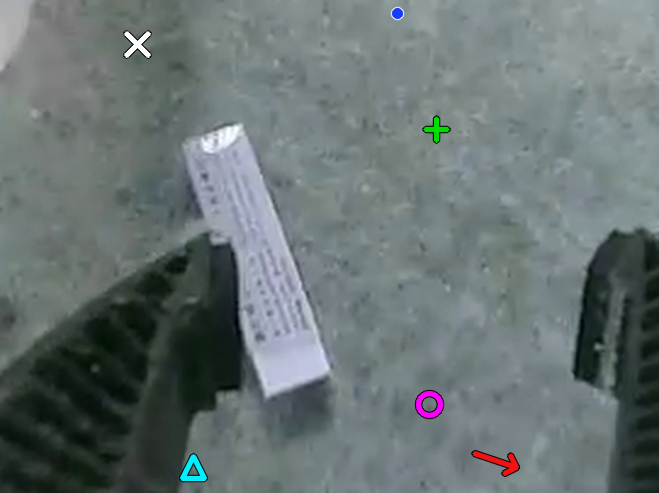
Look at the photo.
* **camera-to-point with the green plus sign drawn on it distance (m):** 0.259
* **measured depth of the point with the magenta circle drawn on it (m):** 0.245
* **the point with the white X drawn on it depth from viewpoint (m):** 0.261
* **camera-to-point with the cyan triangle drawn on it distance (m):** 0.240
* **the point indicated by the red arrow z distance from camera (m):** 0.242
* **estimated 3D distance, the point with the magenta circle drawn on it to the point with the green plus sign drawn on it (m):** 0.063
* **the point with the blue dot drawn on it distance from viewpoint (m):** 0.266
